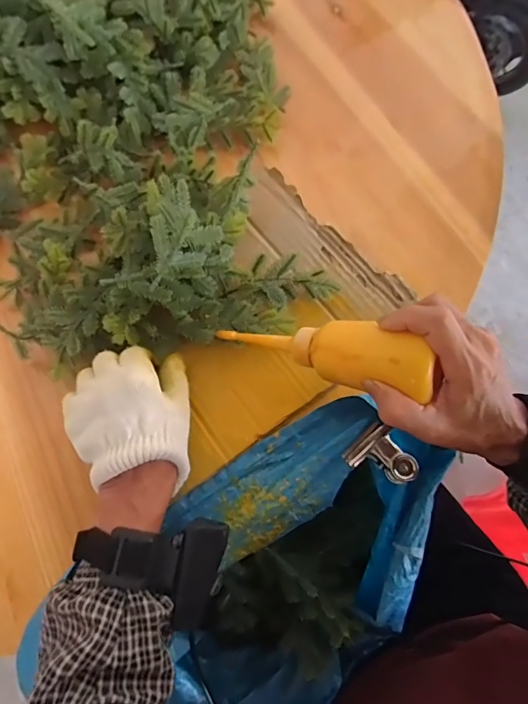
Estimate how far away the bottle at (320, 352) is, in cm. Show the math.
Endpoints: (216, 332), (437, 386)
Physical size: about 16.6 cm
Apparent size = sqrt((437 - 216)^2 + (386 - 332)^2) = 228 px
Focal length: about 460 px
Distance = focal length * physical size / apparent size = 460 * 16.6 / 228 = 33.5 cm
